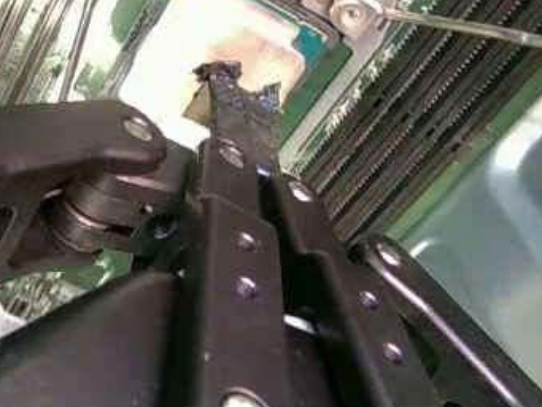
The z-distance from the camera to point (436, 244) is 21.6 centimeters.
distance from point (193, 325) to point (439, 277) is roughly 15.0 centimeters
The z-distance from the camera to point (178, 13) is 16.4 centimeters.
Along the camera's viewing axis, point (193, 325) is 7.3 centimeters out.
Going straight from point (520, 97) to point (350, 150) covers 5.2 centimeters.
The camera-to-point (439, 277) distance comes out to 21.0 centimeters.
